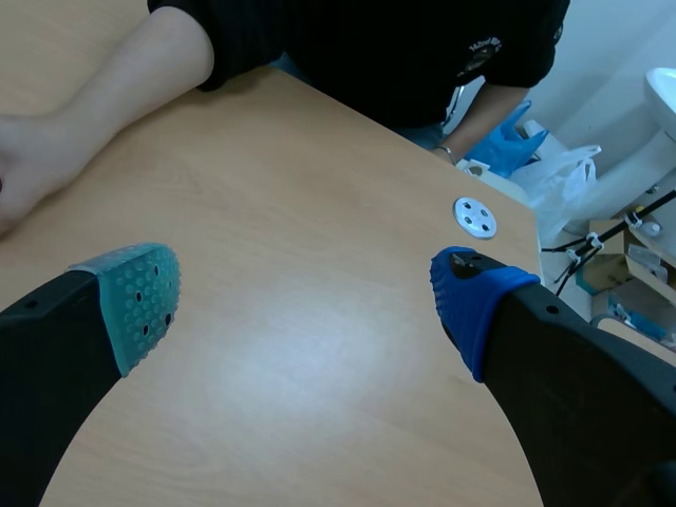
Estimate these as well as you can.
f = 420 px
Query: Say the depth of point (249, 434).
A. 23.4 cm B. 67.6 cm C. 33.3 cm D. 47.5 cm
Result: C
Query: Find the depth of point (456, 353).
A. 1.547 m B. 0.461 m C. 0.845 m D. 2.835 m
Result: B
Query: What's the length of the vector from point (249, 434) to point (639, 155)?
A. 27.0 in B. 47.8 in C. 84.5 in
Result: C
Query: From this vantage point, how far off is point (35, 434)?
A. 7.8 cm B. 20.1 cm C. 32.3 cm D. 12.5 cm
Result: A
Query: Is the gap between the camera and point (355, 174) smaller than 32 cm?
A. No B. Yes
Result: A
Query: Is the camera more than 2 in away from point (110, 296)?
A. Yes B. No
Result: A
